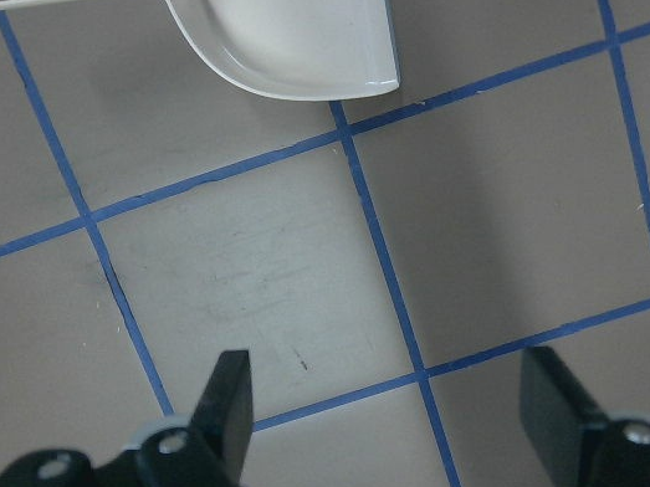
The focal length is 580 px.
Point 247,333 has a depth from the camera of 0.54 m.
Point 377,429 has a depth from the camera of 0.56 m.
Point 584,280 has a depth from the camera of 0.52 m.
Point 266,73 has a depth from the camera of 0.48 m.
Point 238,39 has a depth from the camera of 0.48 m.
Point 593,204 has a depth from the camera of 0.51 m.
